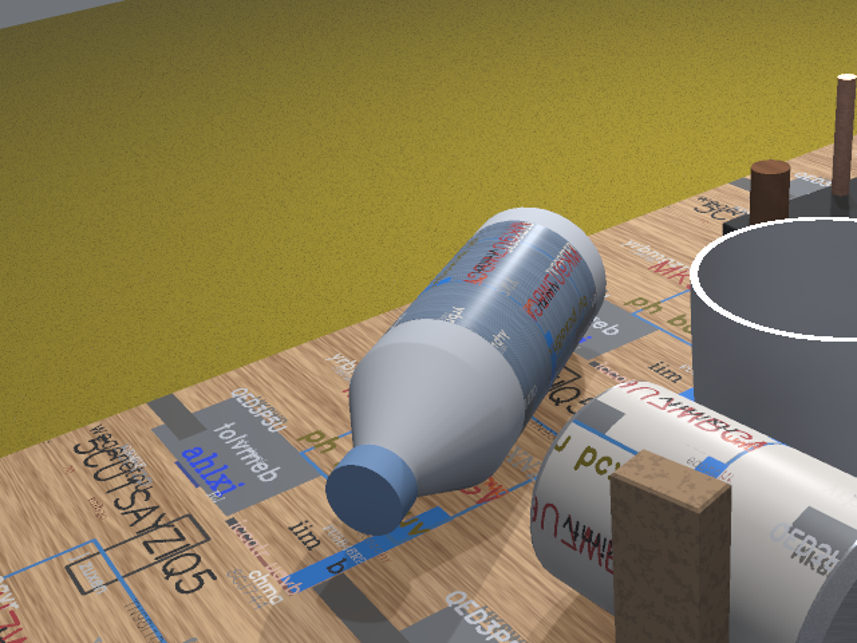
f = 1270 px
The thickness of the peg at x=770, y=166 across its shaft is 0.019 meters.
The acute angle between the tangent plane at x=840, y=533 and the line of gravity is 76°.
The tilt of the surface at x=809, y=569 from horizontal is 34°.
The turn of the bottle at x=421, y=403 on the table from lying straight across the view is 66°.
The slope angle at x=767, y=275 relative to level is 89°.
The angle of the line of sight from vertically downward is 62°.
